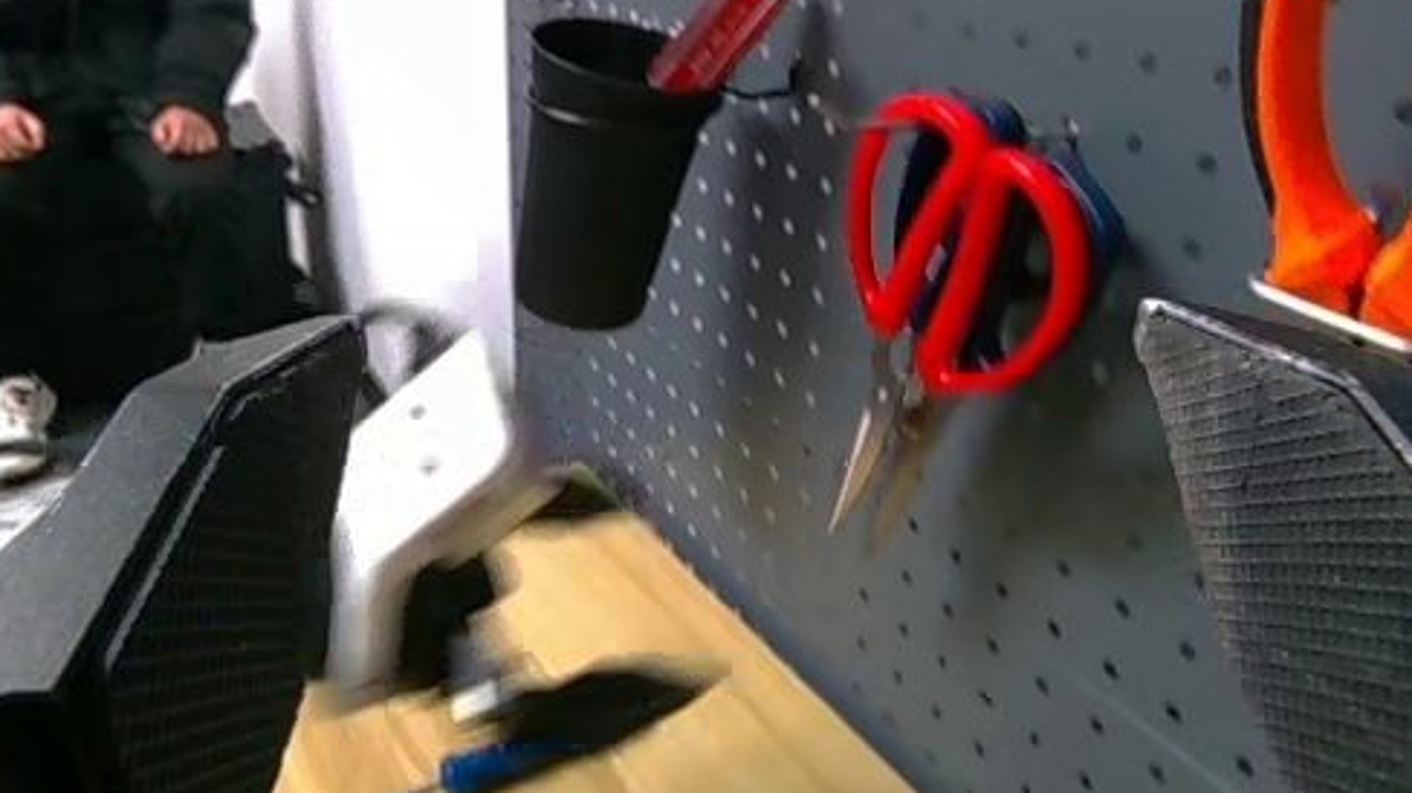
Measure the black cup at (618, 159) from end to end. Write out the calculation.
Physical size ≈ 12.9 cm
Endpoints: (606, 328), (629, 27)
Size in the image = √((629 - 606)² + (328 - 27)²) = 302 px
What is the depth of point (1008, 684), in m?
0.42
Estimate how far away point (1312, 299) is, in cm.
25.2
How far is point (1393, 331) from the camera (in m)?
0.24
